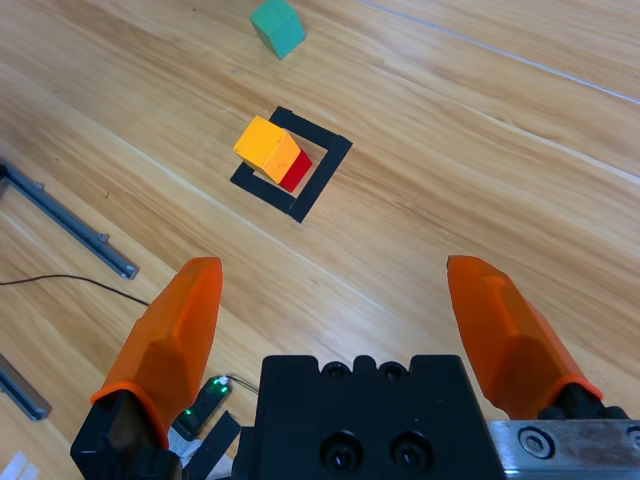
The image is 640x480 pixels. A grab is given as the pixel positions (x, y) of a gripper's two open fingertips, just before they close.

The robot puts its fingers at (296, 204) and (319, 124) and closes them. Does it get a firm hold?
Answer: No

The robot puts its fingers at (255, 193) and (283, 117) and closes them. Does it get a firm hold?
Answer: Yes

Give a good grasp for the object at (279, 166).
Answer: [[235, 170], [308, 137]]

